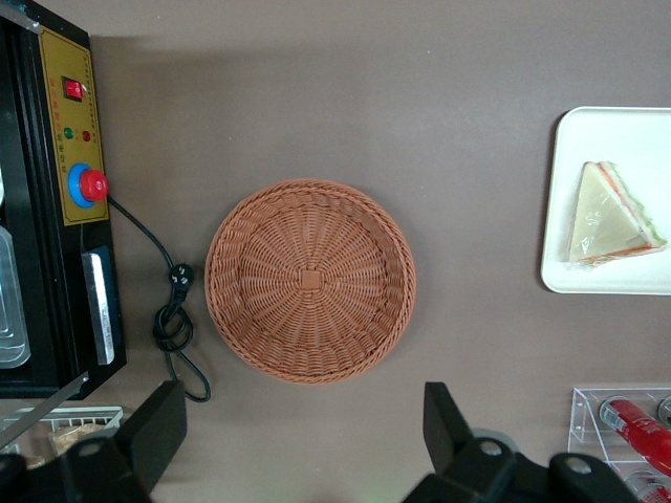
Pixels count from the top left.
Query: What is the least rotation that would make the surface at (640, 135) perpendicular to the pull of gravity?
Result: 1 degree.
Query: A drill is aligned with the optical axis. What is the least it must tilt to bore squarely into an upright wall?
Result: 80 degrees.
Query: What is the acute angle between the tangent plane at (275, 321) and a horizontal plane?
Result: 2 degrees.
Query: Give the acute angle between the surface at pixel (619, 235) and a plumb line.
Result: 4 degrees.
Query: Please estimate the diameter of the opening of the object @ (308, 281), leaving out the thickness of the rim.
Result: 27 cm.
